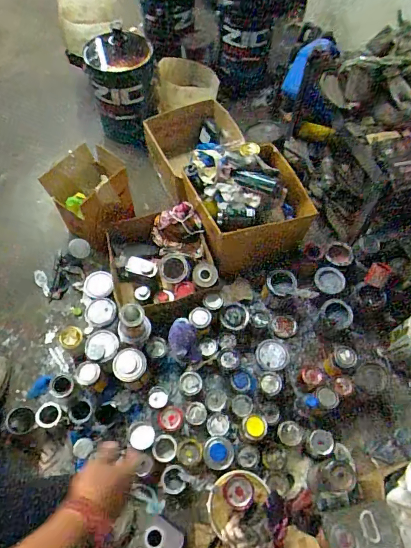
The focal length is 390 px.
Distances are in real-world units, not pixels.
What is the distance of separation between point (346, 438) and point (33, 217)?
1.460m

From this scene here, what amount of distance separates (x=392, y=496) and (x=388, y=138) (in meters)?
0.960

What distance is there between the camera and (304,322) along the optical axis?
1.433m

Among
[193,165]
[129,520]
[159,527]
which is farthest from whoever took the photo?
[193,165]

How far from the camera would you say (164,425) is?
1.248 m

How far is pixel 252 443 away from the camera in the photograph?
1.209 metres

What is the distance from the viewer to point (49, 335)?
1.462 m

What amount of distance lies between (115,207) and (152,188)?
214 mm

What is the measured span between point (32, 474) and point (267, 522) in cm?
70.7

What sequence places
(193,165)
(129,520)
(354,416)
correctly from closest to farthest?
1. (129,520)
2. (354,416)
3. (193,165)

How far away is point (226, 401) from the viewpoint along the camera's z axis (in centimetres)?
128.0

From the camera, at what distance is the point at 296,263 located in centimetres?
144.0

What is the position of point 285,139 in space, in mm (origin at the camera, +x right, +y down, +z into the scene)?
(278, -469, 1345)

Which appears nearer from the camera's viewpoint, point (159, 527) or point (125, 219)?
point (159, 527)

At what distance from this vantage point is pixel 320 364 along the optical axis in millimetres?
1374

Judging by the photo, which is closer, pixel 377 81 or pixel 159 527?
pixel 159 527

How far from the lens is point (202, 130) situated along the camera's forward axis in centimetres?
178.2

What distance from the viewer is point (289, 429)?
122.3 centimetres

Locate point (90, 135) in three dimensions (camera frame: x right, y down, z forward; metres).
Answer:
(-0.499, -0.600, 1.675)

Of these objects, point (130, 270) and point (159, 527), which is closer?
point (159, 527)

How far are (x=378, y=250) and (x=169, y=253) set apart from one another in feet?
2.513

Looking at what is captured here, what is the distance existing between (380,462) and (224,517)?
597 millimetres

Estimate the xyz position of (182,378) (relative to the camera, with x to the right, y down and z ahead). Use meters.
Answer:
(-0.078, 0.355, 1.307)
